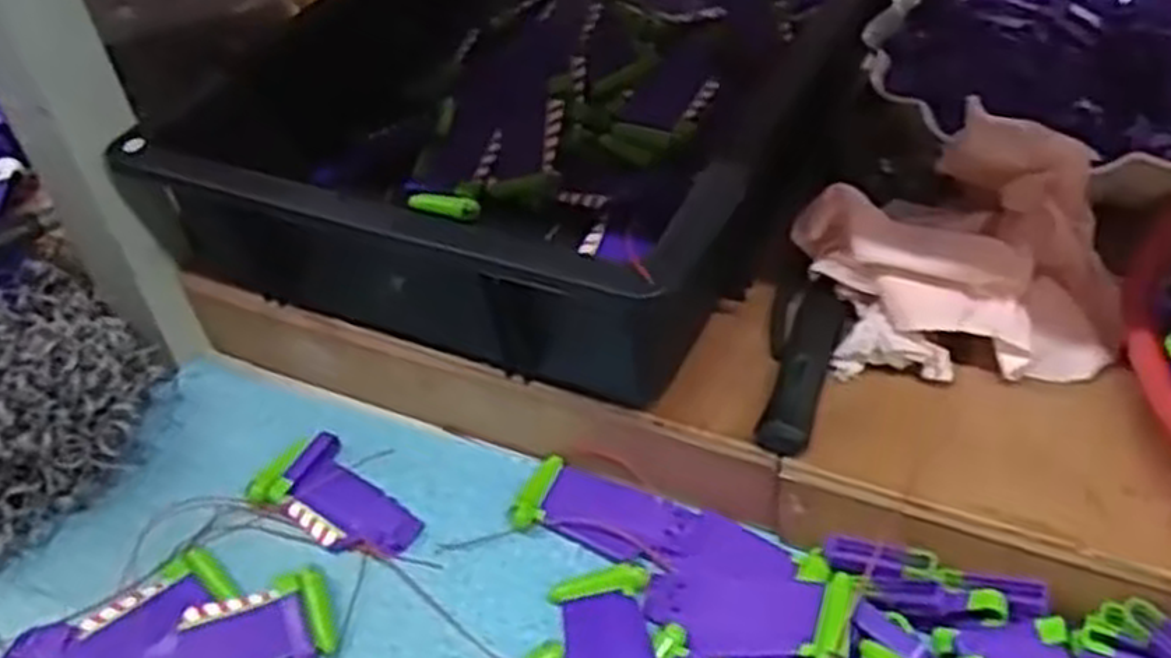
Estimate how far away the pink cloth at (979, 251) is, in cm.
49.0
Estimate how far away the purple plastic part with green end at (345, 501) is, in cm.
51.8
